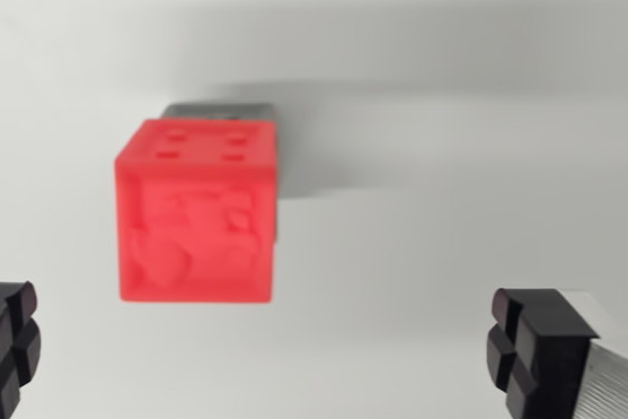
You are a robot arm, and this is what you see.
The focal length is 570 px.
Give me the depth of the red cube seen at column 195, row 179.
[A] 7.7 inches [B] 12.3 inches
[A] 7.7 inches
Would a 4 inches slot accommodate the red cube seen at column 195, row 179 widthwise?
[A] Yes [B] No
[A] Yes
